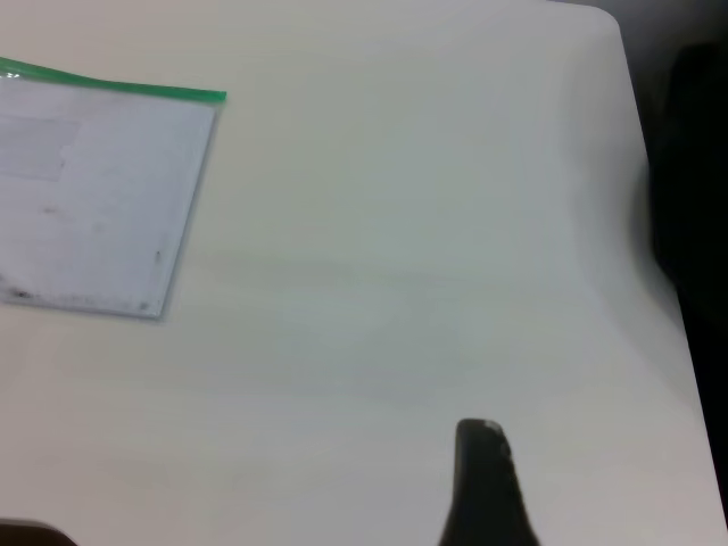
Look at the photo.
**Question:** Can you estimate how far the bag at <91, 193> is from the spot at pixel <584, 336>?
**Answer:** 39.5 centimeters

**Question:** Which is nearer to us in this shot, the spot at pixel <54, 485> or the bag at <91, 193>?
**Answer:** the spot at pixel <54, 485>

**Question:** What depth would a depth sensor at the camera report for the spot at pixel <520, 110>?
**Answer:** 64.1 centimeters

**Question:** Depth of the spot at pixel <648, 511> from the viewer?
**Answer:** 46.1 centimeters

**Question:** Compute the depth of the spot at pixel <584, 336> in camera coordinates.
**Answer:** 52.5 centimeters

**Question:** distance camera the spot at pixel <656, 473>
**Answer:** 47.5 centimeters

